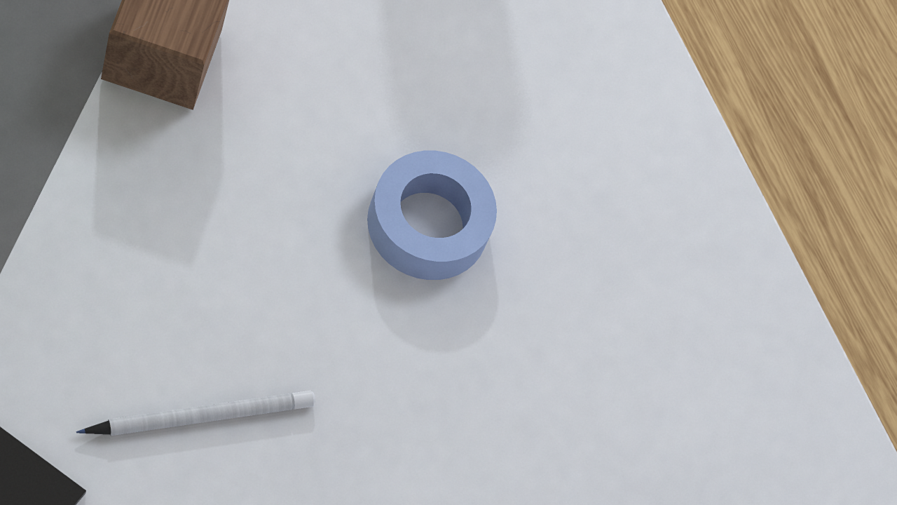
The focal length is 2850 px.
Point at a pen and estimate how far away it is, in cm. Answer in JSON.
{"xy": [202, 414], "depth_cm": 120.9}
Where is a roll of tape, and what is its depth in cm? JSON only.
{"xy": [446, 184], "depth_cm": 127.5}
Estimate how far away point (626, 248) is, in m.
1.293
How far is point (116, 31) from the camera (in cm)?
123.9
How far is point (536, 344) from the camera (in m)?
1.262
